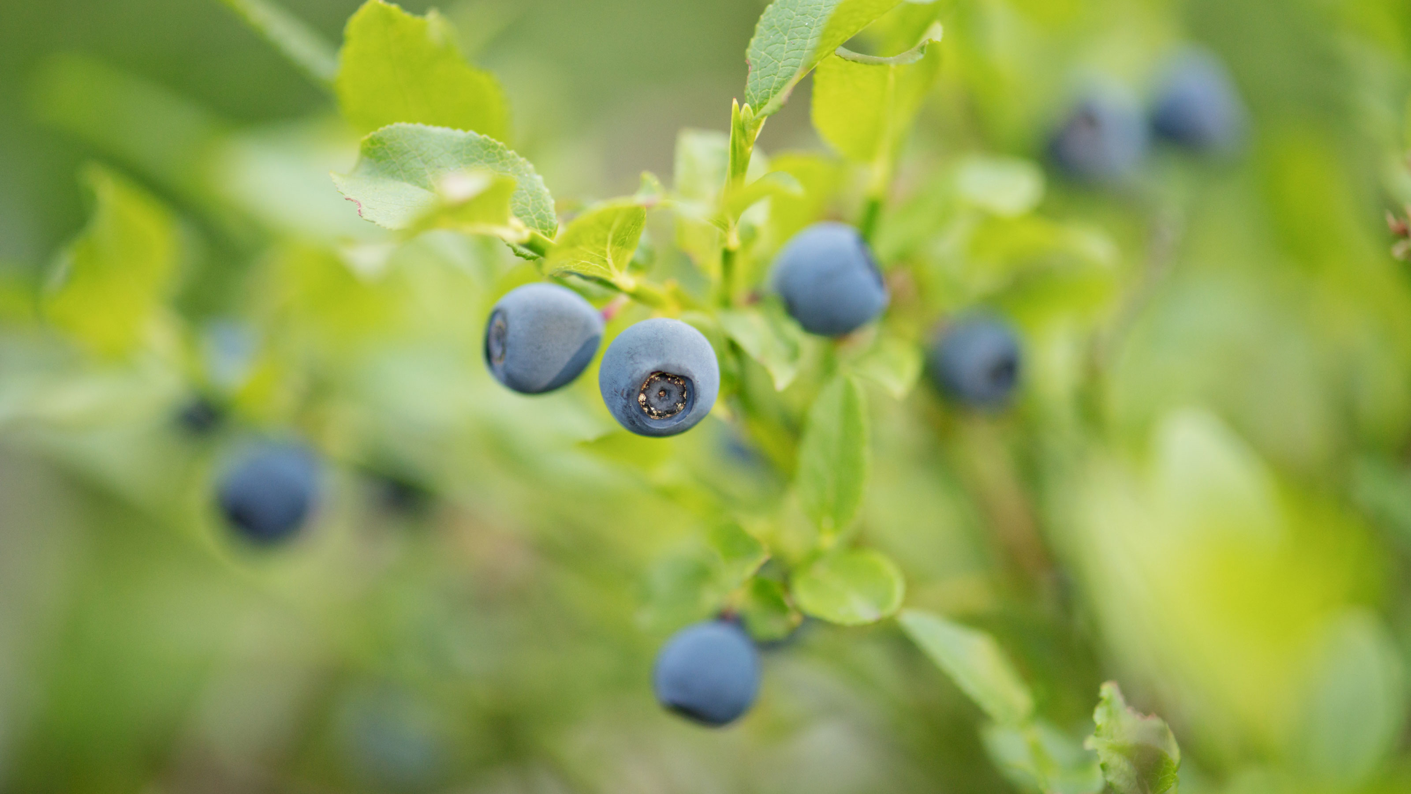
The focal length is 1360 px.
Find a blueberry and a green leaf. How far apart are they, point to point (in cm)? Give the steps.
Blueberry: pixel (659, 377), depth: about 9.4 cm
Green leaf: pixel (423, 167), depth: about 9.2 cm
Difference across the image: about 2.1 cm
Depth difference = 9.4 - 9.2 = 0.2 cm
Total distance = sqrt(difference across the image^2 + depth difference^2) = sqrt(2.1^2 + 0.2^2) = 2.1 cm
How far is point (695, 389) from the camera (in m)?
0.09
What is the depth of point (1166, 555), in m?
0.14
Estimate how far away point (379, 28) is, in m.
0.10
